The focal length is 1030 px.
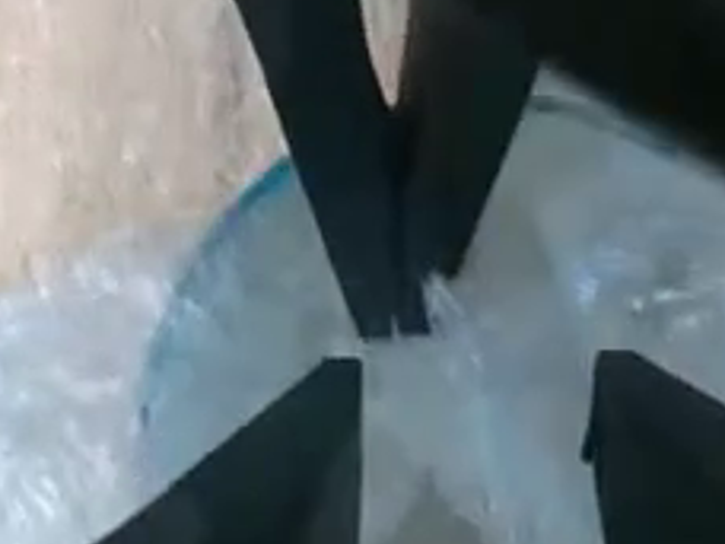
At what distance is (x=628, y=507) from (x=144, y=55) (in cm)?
18.8

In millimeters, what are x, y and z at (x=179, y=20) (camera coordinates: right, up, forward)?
(-45, 62, 249)

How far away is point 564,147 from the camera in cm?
15.4

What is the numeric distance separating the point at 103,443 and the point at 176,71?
0.089 metres

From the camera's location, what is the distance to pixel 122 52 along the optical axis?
25.0 cm

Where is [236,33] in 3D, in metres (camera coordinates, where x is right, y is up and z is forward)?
(-0.030, 0.058, 0.248)

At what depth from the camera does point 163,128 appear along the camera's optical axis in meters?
0.247

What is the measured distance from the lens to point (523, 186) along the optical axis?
0.154m

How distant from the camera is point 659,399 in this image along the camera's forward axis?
0.092m

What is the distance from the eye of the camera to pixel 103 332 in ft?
0.797

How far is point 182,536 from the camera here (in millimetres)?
67

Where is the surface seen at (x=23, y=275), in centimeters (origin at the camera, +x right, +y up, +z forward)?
(-8.1, 0.0, 24.6)

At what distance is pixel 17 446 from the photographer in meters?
0.242

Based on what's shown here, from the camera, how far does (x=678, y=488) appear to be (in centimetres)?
8.2
